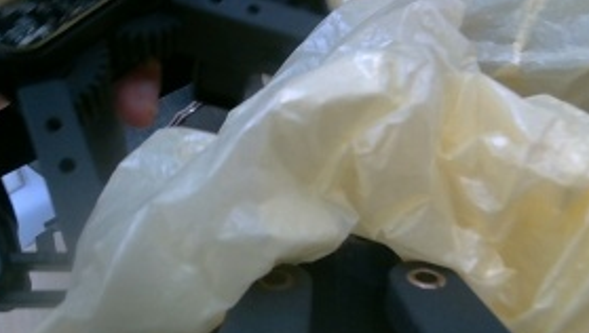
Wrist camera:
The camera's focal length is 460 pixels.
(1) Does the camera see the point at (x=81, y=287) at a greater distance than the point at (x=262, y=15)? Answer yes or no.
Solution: no
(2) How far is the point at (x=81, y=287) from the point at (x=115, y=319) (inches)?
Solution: 0.3 inches
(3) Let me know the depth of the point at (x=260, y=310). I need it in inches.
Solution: 2.6 inches
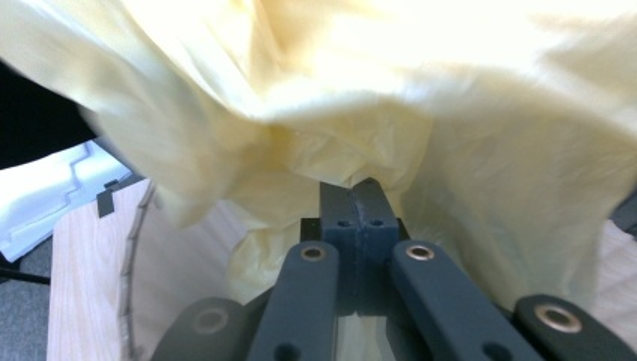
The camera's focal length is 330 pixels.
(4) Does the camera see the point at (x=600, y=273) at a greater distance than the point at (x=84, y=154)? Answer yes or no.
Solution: no
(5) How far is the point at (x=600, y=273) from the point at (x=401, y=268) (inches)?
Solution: 15.0 inches
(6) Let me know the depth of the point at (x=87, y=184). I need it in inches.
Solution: 53.7 inches
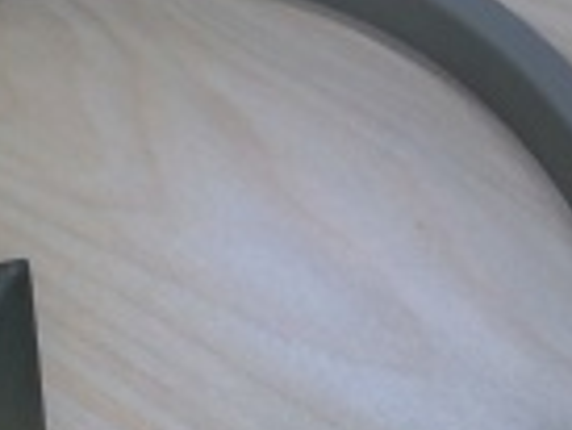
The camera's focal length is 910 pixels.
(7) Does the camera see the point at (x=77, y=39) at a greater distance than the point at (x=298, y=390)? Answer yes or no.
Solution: yes
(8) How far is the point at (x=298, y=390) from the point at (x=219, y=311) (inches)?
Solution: 0.8 inches
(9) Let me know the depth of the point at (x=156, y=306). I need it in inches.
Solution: 6.2 inches
